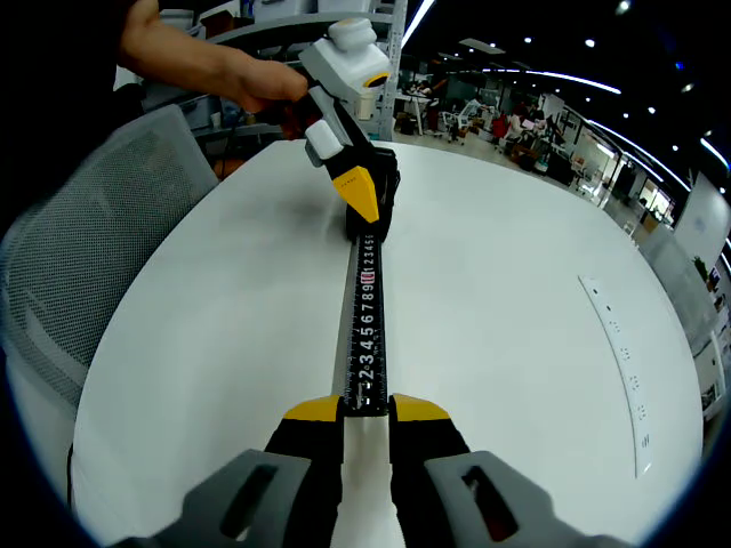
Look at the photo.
Of the point at <229, 185> and the point at <394, 215>, is the latter farther from the camera? Yes or no?
No.
What depth does the camera see the point at <479, 240> at (cm)?
The camera is 27.7 cm from the point at <479, 240>.
How far away from the viewer does the point at <458, 295> sit (cm)?
21.2 cm from the camera.
What's the depth of the point at <262, 400> in this frame (cm)?
Its depth is about 13.4 cm.
Is the point at <398, 230> more remote from the camera than the point at <515, 152>? Yes or no?
No.
Using depth, how far is the point at <398, 230> from the point at <515, 152> (cm)?
Looks like 460.8 cm.
